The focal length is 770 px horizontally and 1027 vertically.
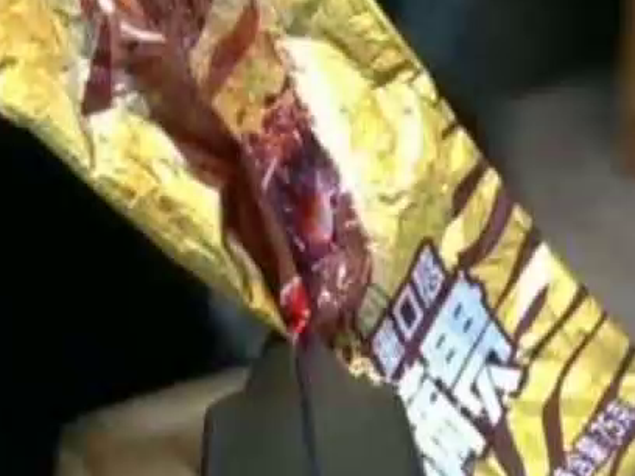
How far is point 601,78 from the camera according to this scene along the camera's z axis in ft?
3.345

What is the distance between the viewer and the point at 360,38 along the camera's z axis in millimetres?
137

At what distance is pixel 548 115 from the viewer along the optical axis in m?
0.951

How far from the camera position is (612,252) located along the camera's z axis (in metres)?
0.716
